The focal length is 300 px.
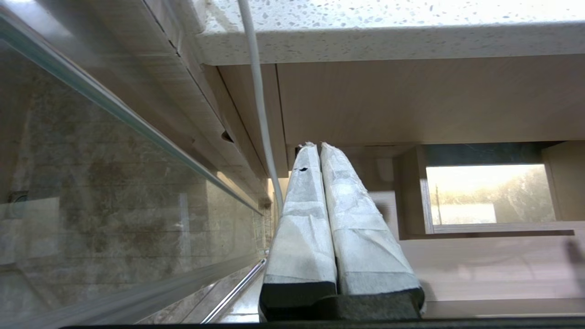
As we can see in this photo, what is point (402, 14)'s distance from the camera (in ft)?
0.71

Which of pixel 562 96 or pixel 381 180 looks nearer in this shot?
pixel 562 96

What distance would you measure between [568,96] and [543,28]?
0.21 metres

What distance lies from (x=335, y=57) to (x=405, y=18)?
56 mm

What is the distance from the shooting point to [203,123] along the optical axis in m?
0.30

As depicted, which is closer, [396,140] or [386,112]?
[386,112]

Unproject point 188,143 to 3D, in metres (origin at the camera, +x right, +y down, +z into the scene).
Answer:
(-0.107, -0.025, 0.315)

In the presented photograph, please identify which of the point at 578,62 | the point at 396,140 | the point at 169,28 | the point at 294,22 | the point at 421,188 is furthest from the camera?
the point at 421,188

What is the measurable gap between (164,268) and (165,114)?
0.14 m

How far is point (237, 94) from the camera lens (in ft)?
1.10

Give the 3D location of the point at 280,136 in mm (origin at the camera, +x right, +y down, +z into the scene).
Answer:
(-15, -50, 488)

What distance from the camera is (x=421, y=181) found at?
0.62m

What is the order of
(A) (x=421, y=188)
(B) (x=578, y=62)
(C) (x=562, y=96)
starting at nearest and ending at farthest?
(B) (x=578, y=62) → (C) (x=562, y=96) → (A) (x=421, y=188)

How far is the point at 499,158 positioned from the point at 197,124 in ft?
2.66

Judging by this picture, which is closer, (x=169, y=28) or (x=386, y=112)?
(x=169, y=28)

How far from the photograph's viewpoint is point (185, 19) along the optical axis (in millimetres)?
204

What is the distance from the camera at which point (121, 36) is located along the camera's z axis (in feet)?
0.57

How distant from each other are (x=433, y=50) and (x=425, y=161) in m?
0.43

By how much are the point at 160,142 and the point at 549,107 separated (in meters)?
0.49

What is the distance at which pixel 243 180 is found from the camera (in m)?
0.58

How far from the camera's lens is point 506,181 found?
30.30 inches

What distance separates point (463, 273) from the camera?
699 millimetres

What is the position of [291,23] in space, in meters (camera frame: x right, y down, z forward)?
(0.002, -0.105, 0.217)
